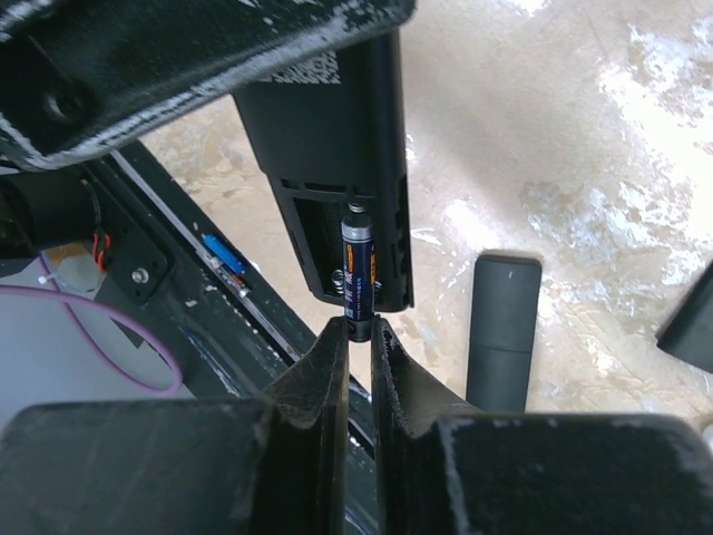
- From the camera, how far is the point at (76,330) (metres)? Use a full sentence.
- The range from the camera to the point at (76,330) is 0.45 metres.
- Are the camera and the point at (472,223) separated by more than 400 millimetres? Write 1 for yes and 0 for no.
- 0
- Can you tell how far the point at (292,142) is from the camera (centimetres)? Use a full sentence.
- The depth of the point at (292,142) is 10 centimetres.
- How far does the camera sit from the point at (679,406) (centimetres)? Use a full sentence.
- The camera is separated from the point at (679,406) by 25 centimetres.
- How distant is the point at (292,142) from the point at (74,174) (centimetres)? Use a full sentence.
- Taking depth into account, the point at (74,174) and the point at (292,142) are 35 centimetres apart.
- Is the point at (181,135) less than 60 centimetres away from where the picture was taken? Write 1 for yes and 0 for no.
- 1
